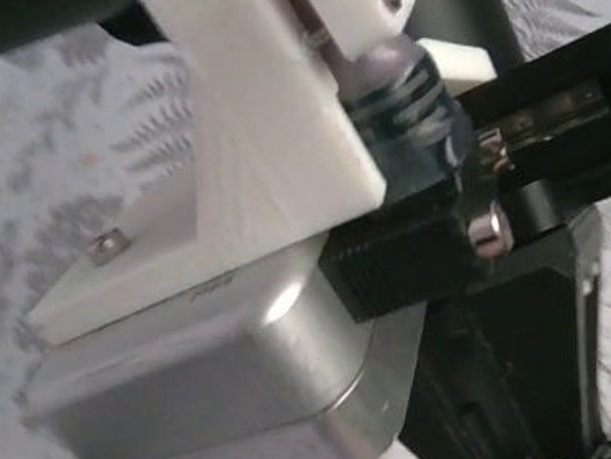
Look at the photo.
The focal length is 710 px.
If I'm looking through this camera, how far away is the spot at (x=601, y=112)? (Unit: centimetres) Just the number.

11.7

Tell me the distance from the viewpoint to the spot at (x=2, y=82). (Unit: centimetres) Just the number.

50.6

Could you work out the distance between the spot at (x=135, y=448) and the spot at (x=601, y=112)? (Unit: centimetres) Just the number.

9.0

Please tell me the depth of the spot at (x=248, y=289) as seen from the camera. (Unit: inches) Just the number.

3.0

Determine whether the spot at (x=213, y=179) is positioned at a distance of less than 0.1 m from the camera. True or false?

True.

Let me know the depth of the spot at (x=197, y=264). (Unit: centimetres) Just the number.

8.2

